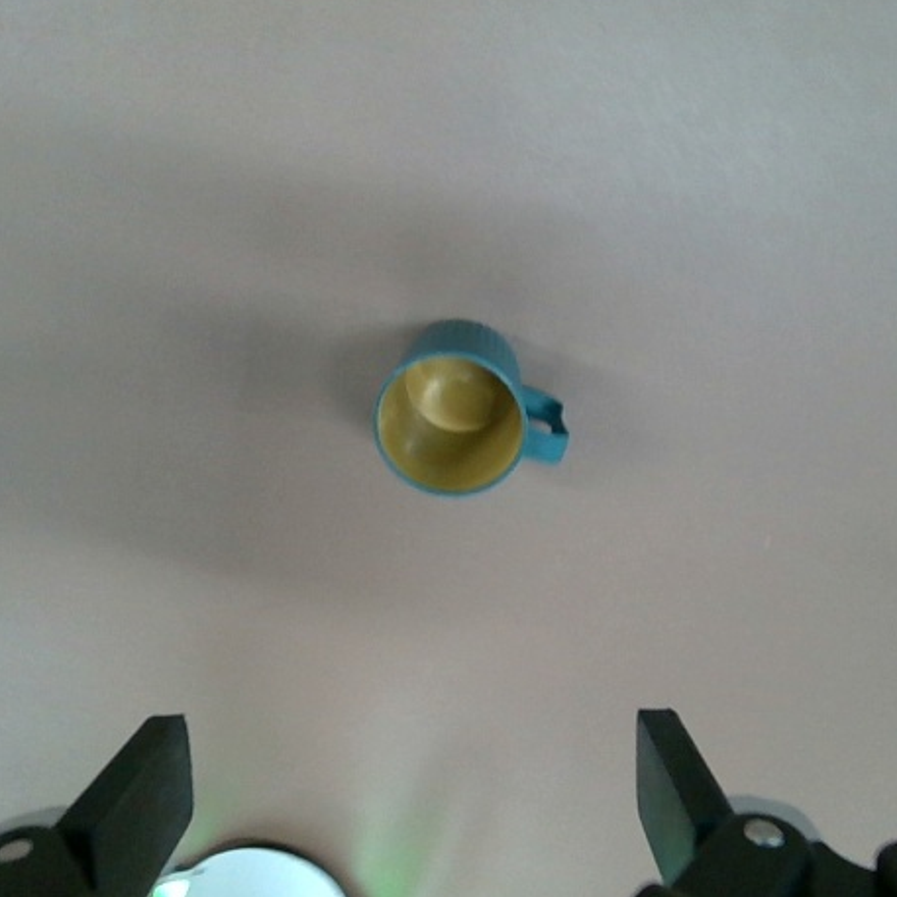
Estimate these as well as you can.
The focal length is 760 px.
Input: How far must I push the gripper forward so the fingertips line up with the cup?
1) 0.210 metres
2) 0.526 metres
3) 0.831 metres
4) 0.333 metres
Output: 4
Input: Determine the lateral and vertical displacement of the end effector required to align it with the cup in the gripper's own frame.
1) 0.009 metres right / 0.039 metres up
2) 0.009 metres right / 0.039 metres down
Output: 1
